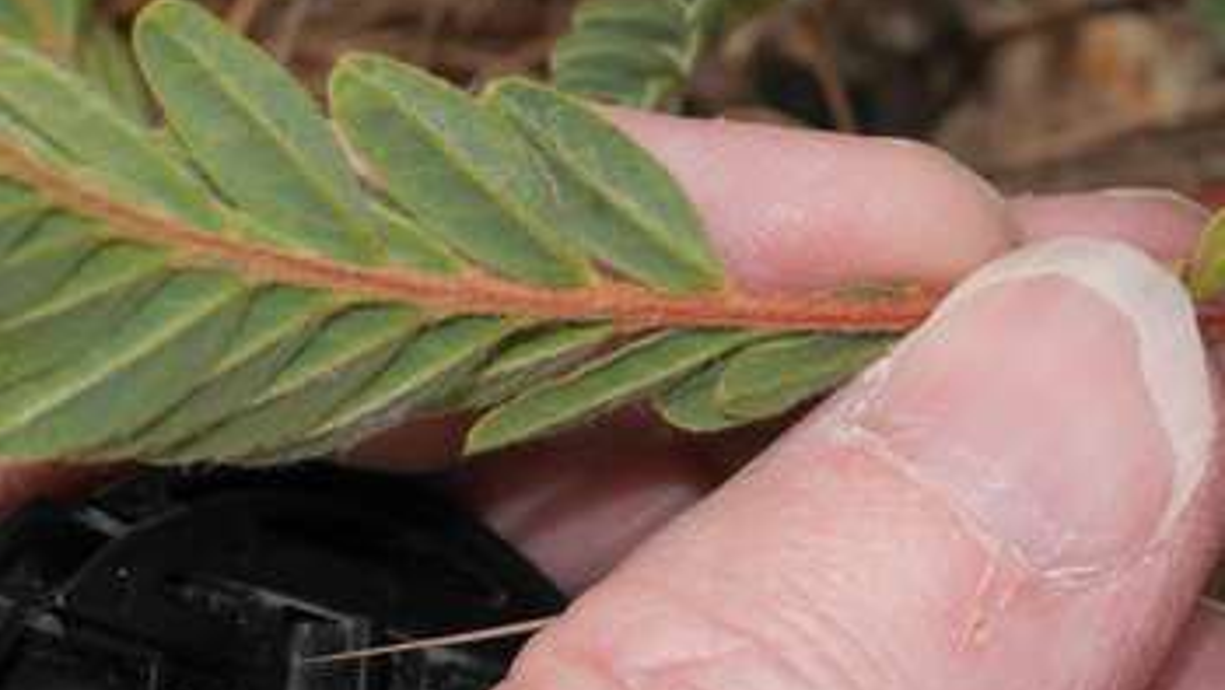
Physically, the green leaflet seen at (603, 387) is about 1.6 centimeters in length.
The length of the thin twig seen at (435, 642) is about 1.4 centimeters.
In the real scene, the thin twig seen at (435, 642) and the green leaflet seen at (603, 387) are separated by 1.8 centimeters, point to point.
